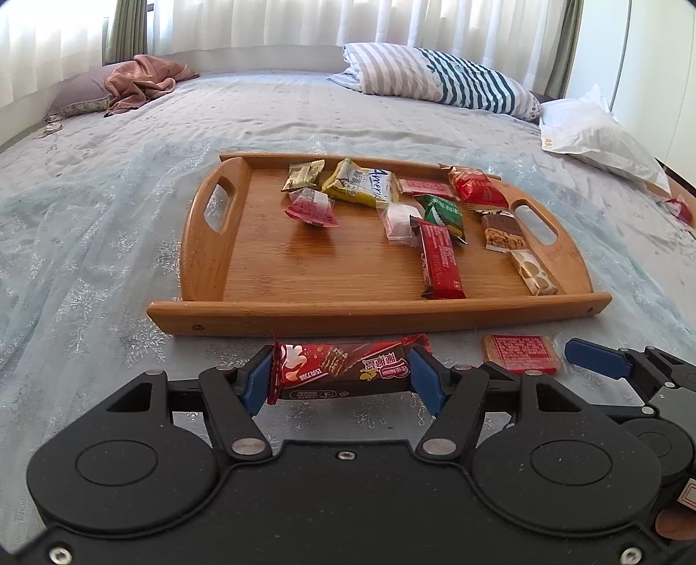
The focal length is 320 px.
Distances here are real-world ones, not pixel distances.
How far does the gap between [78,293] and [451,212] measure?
330 millimetres

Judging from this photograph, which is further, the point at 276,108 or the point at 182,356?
the point at 276,108

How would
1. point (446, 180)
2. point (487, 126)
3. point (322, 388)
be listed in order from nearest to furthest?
point (322, 388), point (446, 180), point (487, 126)

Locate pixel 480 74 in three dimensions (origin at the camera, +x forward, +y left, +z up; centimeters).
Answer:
(115.4, -59.0, 88.7)

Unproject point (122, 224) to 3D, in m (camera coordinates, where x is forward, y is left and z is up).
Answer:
(0.257, 0.217, 0.048)

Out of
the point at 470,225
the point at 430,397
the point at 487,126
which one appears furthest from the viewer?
the point at 487,126

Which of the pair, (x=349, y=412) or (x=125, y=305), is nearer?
(x=349, y=412)

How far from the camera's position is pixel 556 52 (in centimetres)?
128.0

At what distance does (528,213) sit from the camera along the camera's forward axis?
0.351 meters

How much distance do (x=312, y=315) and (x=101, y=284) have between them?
171mm

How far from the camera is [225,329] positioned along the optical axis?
18.4 centimetres

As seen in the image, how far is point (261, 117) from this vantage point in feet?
1.991

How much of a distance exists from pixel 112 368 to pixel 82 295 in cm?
7.8

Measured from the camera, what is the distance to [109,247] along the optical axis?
0.230m

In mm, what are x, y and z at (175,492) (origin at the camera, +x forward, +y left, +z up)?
(42, 30, -39)

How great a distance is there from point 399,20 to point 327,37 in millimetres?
369

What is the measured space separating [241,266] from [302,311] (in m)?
0.079

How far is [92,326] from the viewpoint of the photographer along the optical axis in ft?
0.557

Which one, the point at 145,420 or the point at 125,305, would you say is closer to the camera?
the point at 145,420

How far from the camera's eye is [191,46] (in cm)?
117.3

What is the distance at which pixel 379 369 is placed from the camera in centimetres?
14.0

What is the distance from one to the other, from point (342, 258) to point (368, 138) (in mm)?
358

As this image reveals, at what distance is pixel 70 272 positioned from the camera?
0.643ft
